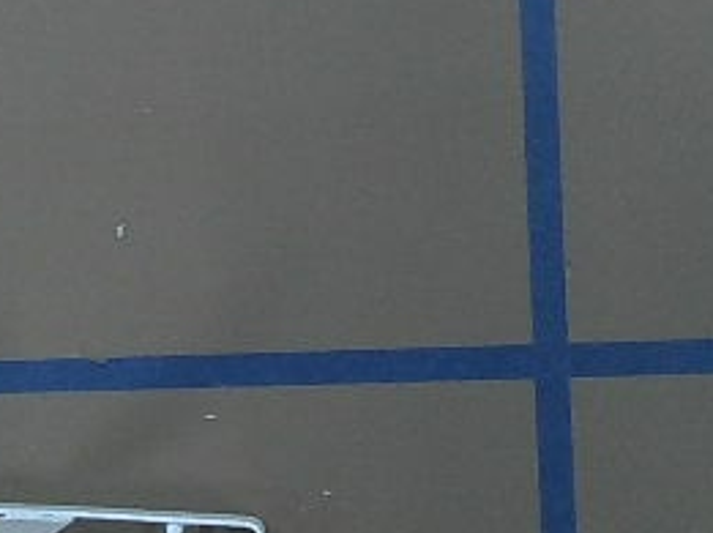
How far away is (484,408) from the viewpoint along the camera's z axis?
37.8 centimetres

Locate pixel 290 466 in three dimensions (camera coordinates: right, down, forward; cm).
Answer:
(-1.9, 5.9, 37.5)

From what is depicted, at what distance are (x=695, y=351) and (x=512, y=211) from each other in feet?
0.215

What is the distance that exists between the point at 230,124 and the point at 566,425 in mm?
132

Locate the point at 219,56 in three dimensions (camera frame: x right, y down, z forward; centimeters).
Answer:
(-4.1, -6.3, 38.3)

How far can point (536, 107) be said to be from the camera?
0.385m

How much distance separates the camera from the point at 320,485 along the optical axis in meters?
0.375

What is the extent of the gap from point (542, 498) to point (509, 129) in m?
0.108

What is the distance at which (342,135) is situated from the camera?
38.2 cm

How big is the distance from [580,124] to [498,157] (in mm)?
25

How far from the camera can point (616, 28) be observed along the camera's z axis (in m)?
0.387

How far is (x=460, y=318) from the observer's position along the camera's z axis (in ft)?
1.246

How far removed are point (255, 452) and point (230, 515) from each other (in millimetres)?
20

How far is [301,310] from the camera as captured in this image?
37.8 cm

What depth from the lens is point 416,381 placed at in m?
0.378

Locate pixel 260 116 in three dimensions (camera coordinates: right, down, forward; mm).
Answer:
(-29, -45, 382)

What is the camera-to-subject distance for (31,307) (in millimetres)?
375

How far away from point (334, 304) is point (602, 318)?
0.077 m
